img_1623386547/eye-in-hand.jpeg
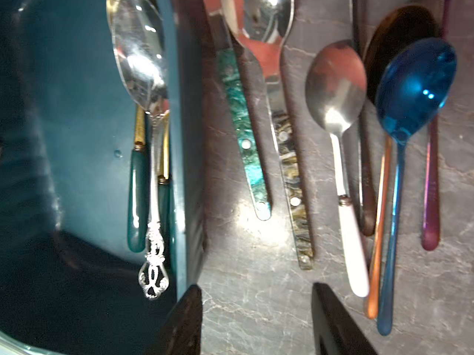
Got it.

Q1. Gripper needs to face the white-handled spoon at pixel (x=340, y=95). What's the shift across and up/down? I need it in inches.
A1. right 1.9 and up 2.1

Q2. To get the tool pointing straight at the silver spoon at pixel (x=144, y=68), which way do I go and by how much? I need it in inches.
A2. left 2.7 and up 2.6

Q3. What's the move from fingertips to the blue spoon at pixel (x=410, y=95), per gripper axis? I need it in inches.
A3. right 3.2, up 2.2 and forward 2.9

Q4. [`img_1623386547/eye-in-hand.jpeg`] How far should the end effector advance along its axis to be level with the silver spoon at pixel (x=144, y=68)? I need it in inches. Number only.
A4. 3.7

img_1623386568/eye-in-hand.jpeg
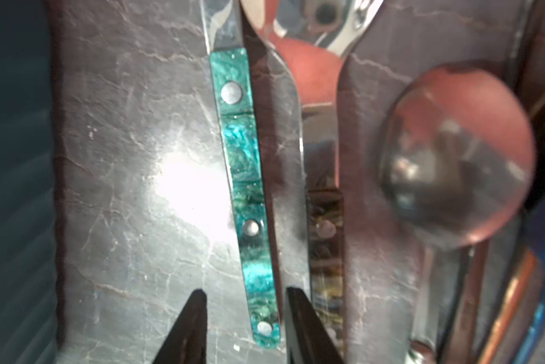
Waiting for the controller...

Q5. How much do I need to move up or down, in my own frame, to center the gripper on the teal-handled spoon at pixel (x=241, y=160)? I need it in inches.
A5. up 1.6

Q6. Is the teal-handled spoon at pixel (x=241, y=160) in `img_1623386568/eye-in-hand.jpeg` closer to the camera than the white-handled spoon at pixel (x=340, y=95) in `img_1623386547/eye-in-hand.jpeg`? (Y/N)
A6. Y

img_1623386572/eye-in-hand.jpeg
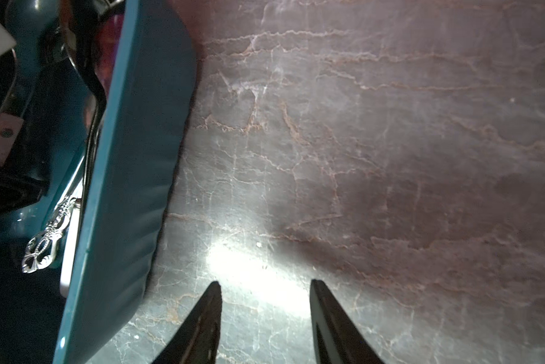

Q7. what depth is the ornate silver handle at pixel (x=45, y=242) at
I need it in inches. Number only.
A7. 6.6

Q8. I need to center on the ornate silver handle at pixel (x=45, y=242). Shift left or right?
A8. left

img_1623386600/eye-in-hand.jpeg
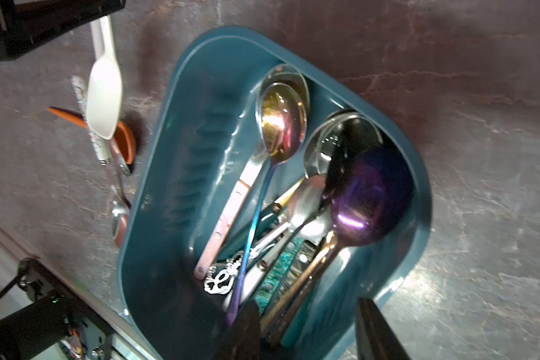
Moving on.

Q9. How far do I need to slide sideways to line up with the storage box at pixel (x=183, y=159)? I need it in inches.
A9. left 3.7

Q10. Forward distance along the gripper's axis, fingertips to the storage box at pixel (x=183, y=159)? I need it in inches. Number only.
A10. 4.8

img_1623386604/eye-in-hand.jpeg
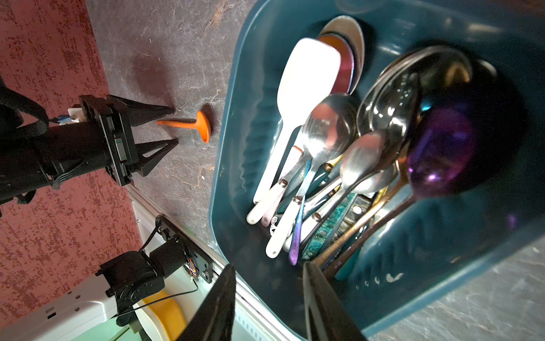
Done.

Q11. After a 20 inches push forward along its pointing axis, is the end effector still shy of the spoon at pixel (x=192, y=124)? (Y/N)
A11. N

